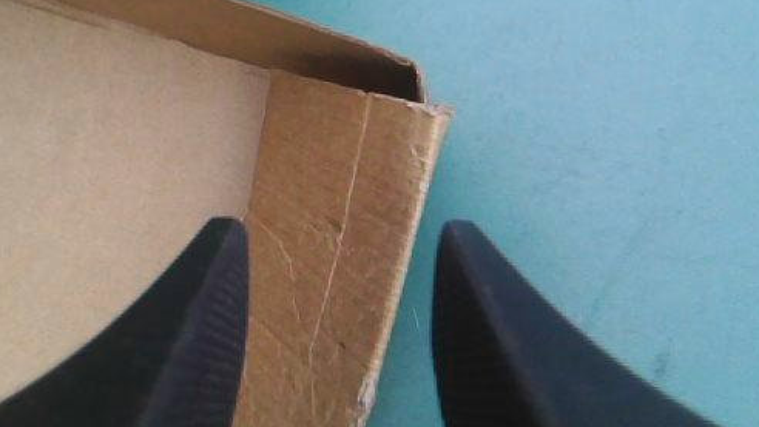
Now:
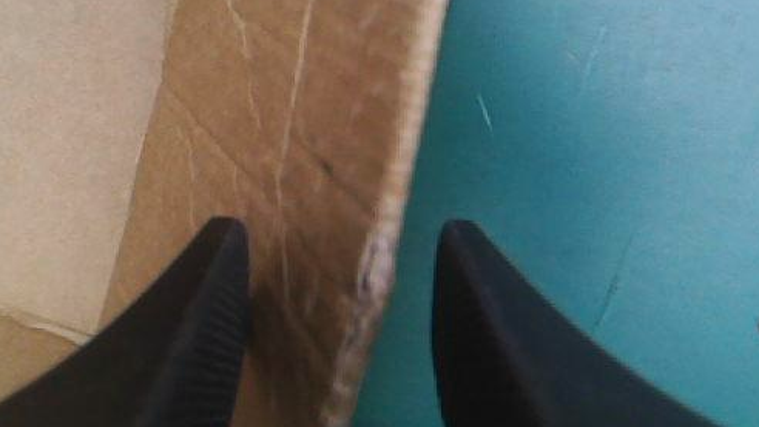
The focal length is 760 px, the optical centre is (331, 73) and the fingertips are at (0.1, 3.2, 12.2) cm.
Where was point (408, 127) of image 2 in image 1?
[386, 327]
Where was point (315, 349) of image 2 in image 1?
out of view
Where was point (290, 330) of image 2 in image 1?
out of view
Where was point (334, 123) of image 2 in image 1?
[347, 322]
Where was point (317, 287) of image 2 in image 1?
[333, 406]
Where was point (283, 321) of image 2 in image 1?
[311, 425]
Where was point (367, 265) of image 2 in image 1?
[363, 393]
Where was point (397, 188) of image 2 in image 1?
[379, 356]
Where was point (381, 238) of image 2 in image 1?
[371, 379]
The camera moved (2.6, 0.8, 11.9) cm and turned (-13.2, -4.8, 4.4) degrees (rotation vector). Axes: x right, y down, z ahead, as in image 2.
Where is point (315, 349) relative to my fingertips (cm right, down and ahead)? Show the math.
In image 1: out of view, so can't triangulate
Depth ≈ 11.3 cm
Right of the camera = (x − centre x) × depth ÷ focal length = (315 − 331) × 11.3 ÷ 760 = -0.2 cm
Down from the camera = (y − centre y) × depth ÷ focal length = (349 − 73) × 11.3 ÷ 760 = 4.1 cm
Offset = (right, down, depth) − fingertips = (-0.2, 4.1, 11.3) − (0.1, 3.2, 12.2) = (-0.3, 0.9, -0.9) cm
Between the fingers? yes
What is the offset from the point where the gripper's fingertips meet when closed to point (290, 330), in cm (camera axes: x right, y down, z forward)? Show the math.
In image 1: out of view, so can't triangulate
Depth ≈ 12.1 cm
Right of the camera = (x − centre x) × depth ÷ focal length = (290 − 331) × 12.1 ÷ 760 = -0.7 cm
Down from the camera = (y − centre y) × depth ÷ focal length = (330 − 73) × 12.1 ÷ 760 = 4.1 cm
Offset = (right, down, depth) − fingertips = (-0.7, 4.1, 12.1) − (0.1, 3.2, 12.2) = (-0.8, 0.9, -0.1) cm
Between the fingers? yes
